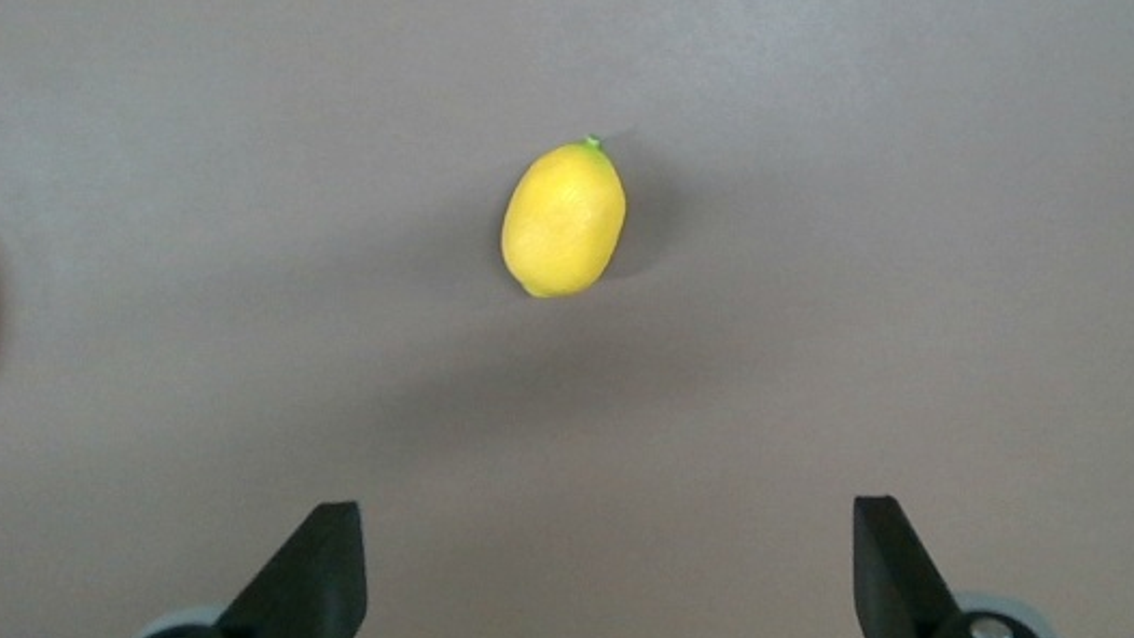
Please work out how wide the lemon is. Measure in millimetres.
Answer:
72
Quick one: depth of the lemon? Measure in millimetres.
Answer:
437
